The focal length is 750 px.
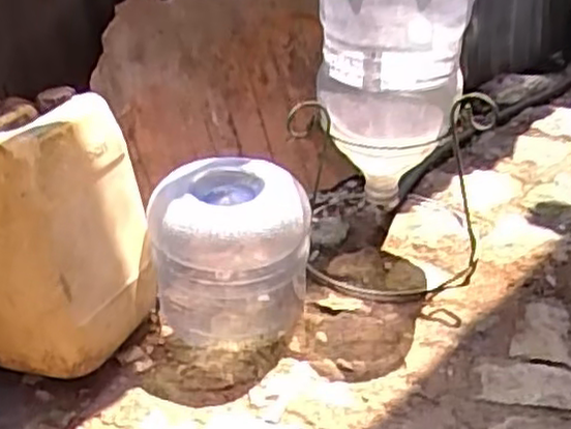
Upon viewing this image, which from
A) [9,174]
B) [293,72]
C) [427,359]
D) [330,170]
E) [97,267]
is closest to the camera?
[9,174]

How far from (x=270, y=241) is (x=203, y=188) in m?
0.16

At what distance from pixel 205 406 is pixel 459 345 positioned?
1.340 ft

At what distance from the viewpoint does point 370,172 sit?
1.32 meters

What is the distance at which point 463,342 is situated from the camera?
1.22 m

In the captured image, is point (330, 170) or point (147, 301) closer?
point (147, 301)

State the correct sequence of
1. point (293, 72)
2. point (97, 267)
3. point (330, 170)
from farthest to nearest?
point (330, 170) > point (293, 72) > point (97, 267)

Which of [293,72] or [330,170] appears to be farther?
[330,170]

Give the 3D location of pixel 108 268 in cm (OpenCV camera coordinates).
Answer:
(-26.8, 8.2, 112.2)

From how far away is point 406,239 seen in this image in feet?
4.80

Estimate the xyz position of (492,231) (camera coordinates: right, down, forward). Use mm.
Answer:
(388, 32, 1448)

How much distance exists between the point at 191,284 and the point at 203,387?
0.16m

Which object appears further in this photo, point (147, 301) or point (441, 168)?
point (441, 168)

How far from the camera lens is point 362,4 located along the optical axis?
3.618ft

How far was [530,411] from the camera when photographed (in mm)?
1116

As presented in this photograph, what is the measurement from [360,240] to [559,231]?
1.207ft

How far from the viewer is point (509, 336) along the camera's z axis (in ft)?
3.99

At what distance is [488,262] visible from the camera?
1389 millimetres

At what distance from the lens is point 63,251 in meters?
1.01

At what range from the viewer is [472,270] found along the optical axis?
1.37 metres

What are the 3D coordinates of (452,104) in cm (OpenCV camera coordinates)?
(25.8, -17.1, 118.6)

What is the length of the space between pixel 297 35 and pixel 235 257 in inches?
21.31

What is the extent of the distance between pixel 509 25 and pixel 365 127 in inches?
43.20
